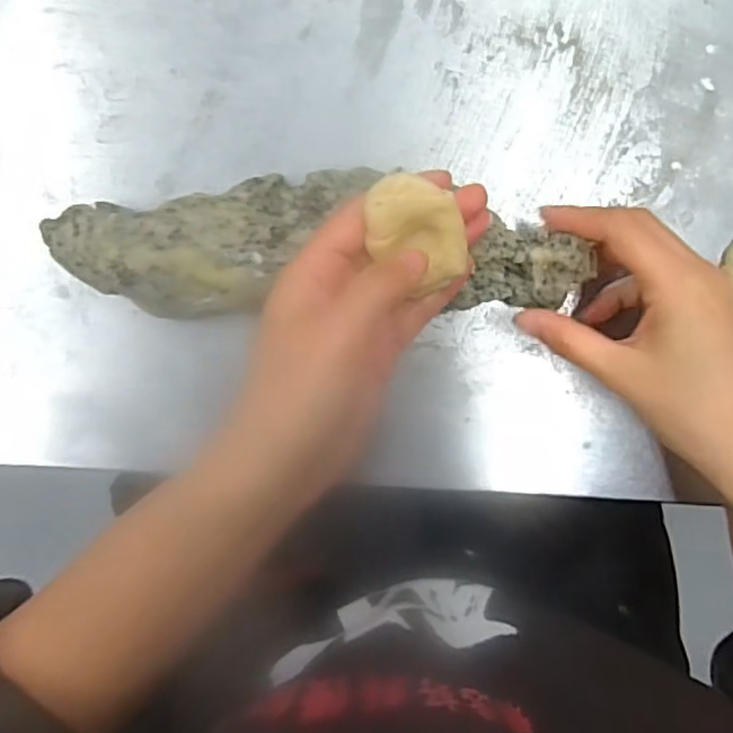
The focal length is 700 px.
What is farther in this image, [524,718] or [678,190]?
[678,190]

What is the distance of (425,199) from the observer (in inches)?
11.16

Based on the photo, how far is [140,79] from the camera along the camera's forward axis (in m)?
0.355

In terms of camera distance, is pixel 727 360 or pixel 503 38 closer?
pixel 727 360

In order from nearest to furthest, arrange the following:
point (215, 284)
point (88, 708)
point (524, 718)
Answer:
point (524, 718) → point (88, 708) → point (215, 284)

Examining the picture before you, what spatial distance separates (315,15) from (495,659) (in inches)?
12.00

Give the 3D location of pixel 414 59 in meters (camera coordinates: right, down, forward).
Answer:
(0.025, -0.159, 0.345)

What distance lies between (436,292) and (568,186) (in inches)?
4.07

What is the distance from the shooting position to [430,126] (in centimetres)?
34.8

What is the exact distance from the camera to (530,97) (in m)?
0.345

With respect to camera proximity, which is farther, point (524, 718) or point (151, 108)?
point (151, 108)

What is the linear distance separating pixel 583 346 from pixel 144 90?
248mm

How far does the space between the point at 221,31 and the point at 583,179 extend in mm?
200

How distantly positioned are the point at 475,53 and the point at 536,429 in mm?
199

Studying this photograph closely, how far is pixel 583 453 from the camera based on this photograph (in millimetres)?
362

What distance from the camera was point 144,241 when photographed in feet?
1.068

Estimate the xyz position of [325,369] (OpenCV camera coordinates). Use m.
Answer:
(-0.013, 0.000, 0.261)

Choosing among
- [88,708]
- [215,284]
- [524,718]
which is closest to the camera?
[524,718]

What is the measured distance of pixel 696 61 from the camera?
33.7cm

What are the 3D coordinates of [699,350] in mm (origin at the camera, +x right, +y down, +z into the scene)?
(136, -7, 271)

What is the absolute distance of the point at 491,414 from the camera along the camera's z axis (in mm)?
367

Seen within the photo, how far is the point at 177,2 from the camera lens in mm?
349

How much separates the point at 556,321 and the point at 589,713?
149mm
